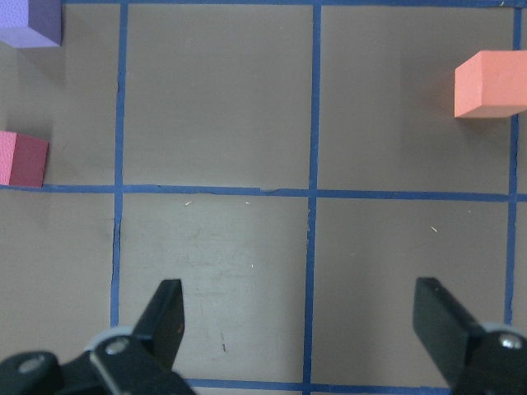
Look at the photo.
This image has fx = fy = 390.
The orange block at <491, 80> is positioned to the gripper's right.
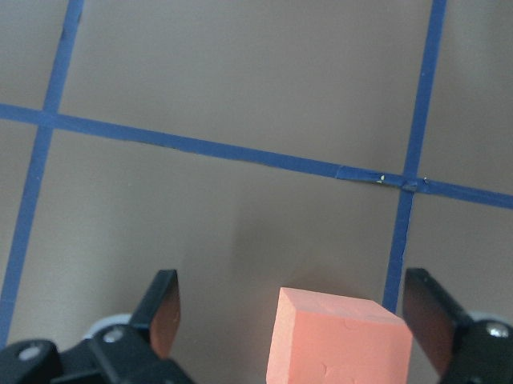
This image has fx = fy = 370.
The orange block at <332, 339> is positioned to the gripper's right.
